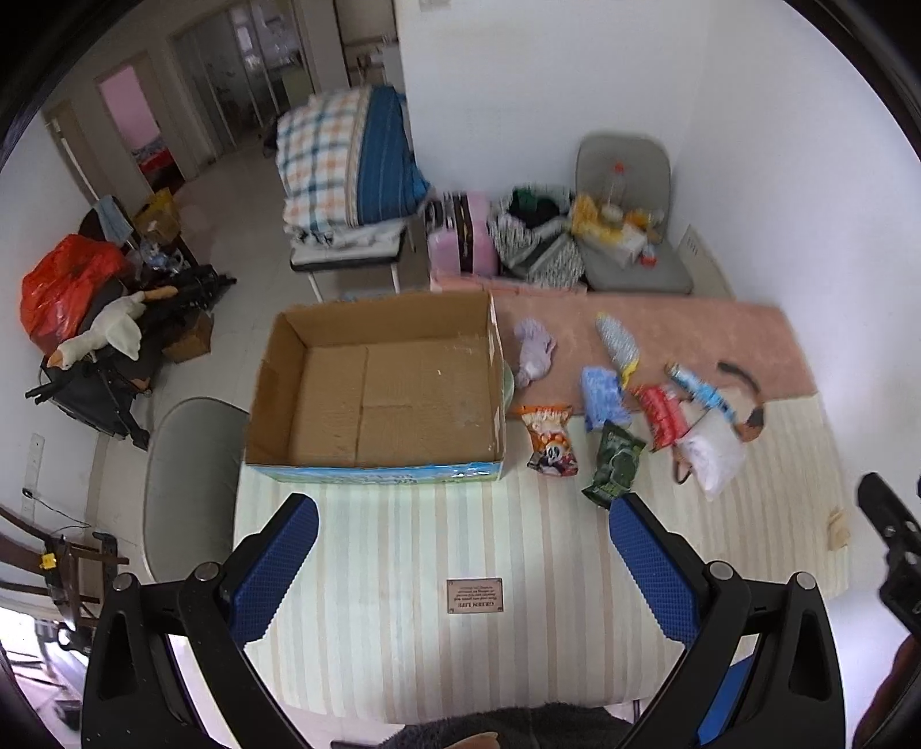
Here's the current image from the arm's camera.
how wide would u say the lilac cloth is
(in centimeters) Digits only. 5.7
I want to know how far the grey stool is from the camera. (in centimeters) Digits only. 43.6
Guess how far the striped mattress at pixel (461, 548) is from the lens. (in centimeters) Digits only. 44.9
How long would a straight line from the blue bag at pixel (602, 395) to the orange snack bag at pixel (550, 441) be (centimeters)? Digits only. 11.2
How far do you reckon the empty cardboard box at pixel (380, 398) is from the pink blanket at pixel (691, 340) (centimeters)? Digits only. 58.8
